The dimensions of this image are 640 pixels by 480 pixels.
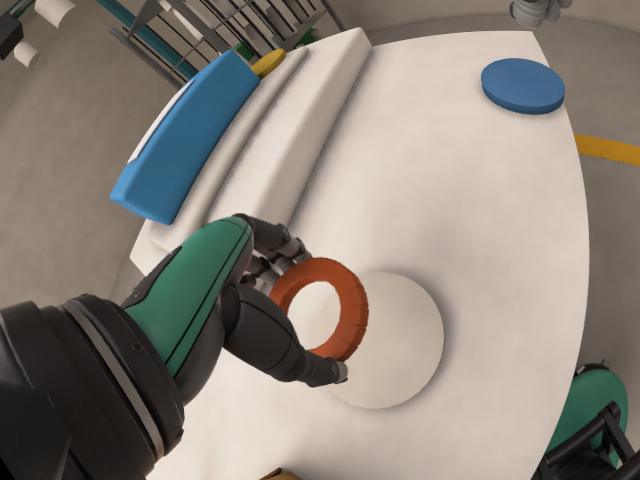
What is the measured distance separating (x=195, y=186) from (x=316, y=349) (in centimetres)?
45.6

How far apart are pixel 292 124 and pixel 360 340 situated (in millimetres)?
404

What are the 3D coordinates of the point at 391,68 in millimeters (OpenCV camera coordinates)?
(172, -413, 514)

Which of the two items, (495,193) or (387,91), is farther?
(387,91)

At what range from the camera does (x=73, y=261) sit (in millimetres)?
2806

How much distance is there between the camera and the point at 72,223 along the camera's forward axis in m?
2.746

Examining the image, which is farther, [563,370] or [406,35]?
[406,35]

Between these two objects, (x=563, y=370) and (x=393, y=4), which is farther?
(x=393, y=4)

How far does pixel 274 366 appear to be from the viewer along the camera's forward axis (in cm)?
10.3

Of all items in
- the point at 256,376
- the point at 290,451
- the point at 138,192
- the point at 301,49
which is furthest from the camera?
the point at 301,49

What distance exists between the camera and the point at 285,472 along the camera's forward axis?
0.253 m

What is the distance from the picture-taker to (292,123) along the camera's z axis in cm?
44.7

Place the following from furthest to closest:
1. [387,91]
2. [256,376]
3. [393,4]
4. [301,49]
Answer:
[393,4], [301,49], [387,91], [256,376]

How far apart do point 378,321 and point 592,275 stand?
1092mm

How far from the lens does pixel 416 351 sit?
245mm

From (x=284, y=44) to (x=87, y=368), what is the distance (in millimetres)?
1910

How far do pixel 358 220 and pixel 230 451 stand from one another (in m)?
0.444

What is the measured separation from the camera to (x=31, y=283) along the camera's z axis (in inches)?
85.56

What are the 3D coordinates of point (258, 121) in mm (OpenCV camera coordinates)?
(-134, -259, 516)

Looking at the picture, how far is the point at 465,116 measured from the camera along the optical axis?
1.159 ft

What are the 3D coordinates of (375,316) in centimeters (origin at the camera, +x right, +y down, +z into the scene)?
(6.4, 8.9, 28.7)

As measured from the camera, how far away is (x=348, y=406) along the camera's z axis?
0.894 feet

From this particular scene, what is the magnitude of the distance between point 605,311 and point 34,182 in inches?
225.75
